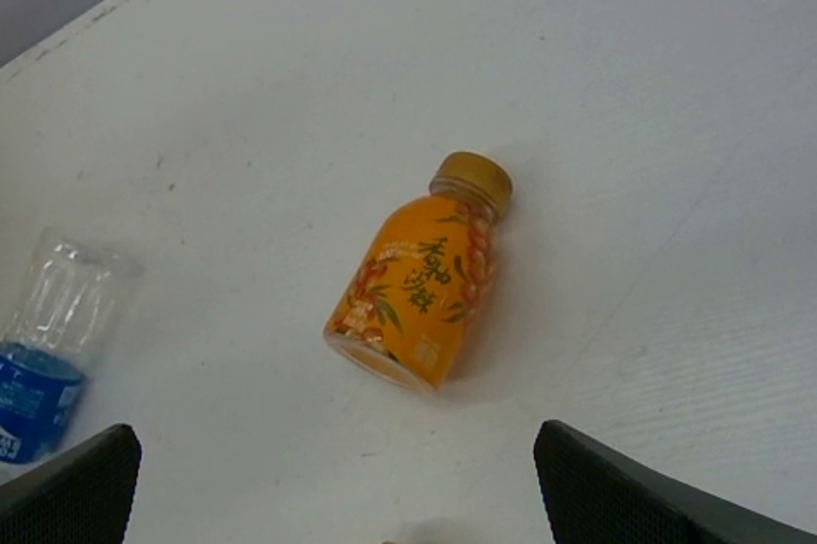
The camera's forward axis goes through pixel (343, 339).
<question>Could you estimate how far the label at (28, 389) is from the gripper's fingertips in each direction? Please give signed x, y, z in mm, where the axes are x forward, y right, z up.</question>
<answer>315, -215, -17</answer>
